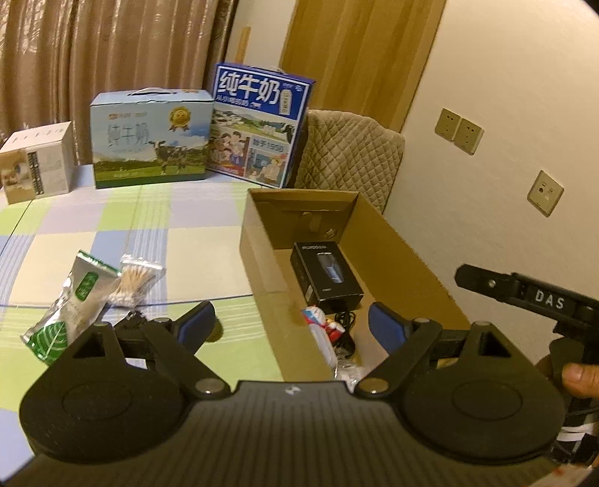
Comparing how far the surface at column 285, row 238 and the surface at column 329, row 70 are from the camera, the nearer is the surface at column 285, row 238.
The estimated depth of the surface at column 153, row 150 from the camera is 0.54 m.
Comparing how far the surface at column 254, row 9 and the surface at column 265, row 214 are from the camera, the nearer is the surface at column 265, row 214.
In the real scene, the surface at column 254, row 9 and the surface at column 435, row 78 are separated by 0.70 m, point to point.
